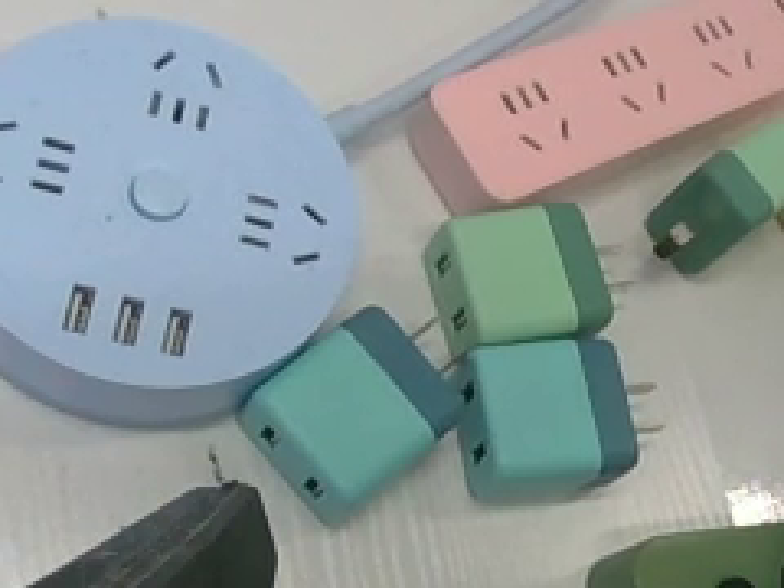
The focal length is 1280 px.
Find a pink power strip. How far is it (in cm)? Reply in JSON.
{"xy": [530, 122], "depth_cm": 39.3}
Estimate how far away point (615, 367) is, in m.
0.376
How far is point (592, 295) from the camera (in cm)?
38.0
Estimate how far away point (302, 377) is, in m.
0.334
